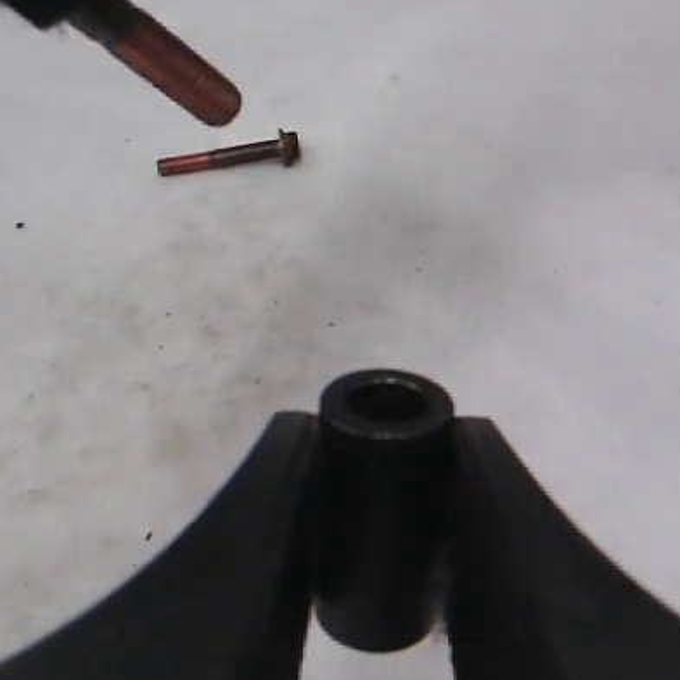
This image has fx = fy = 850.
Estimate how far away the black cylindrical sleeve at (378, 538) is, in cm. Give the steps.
Actual size: about 3.7 cm
Edge pixels: (368, 652), (393, 371)
Apparent size = sqrt((393 - 368)^2 + (652 - 371)^2) = 282 px
Depth = focal length * actual size / apparent size = 850 * 3.7 / 282 = 11.2 cm
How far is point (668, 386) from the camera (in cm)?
33.0
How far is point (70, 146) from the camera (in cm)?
46.7
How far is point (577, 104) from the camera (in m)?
0.48
